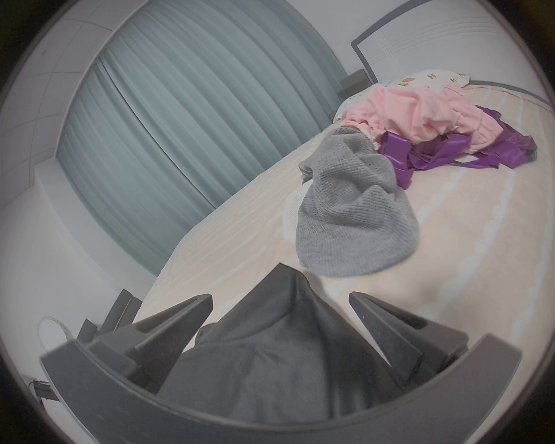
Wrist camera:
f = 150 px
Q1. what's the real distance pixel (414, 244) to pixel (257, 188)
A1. About 0.670 m.

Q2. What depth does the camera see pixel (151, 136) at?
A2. About 0.999 m.

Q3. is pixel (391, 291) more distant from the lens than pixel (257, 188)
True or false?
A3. False.

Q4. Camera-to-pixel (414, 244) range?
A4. About 0.106 m.

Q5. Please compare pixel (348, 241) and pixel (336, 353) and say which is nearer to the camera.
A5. Pixel (336, 353).

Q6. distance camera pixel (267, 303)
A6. About 0.140 m.

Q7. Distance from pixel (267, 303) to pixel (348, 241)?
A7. About 0.102 m.

